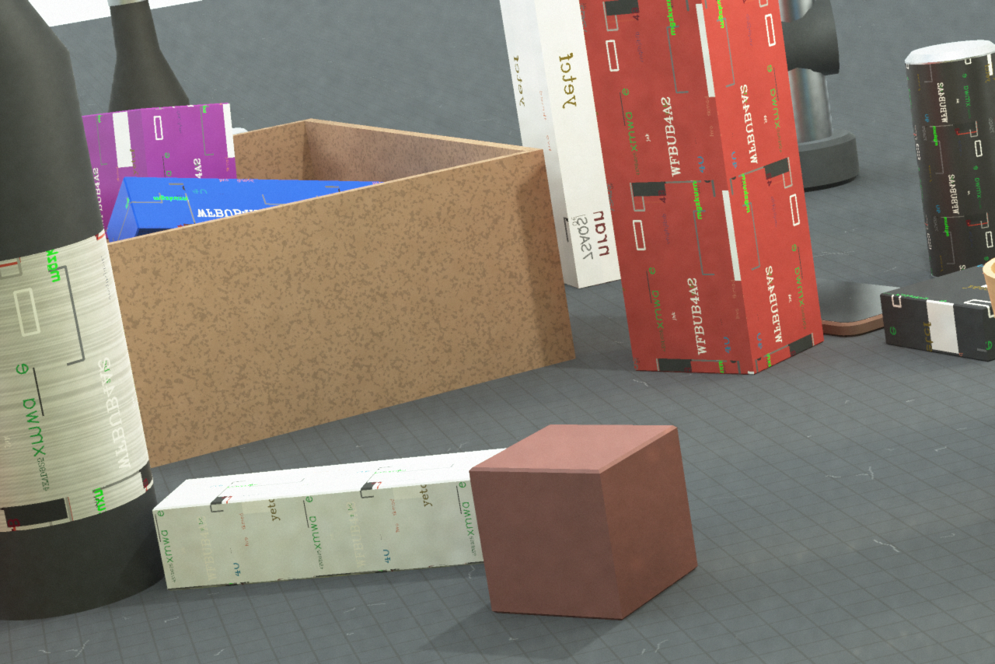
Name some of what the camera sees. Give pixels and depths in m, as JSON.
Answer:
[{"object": "can", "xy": [955, 150], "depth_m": 1.368}, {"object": "cube", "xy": [584, 520], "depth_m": 0.912}]

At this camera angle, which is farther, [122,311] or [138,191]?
[138,191]

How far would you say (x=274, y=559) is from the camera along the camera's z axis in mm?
1033

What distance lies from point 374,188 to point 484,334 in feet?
0.34

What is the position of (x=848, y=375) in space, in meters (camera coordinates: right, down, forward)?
(0.178, 0.022, 1.227)

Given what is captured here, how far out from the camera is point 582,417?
1231 mm

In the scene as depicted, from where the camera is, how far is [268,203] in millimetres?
1384

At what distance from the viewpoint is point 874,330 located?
4.305 ft

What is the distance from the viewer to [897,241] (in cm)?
154.7

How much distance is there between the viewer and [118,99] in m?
1.75

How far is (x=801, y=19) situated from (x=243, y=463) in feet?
2.27

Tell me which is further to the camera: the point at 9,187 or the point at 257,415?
the point at 257,415

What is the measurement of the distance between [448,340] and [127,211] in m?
0.19

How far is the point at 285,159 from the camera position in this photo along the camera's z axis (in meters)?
1.67

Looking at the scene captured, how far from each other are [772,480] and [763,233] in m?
0.23

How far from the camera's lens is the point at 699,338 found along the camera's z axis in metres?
1.28

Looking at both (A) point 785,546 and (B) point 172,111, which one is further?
(B) point 172,111

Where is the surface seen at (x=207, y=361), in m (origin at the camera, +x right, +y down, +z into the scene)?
(-0.152, 0.016, 1.277)
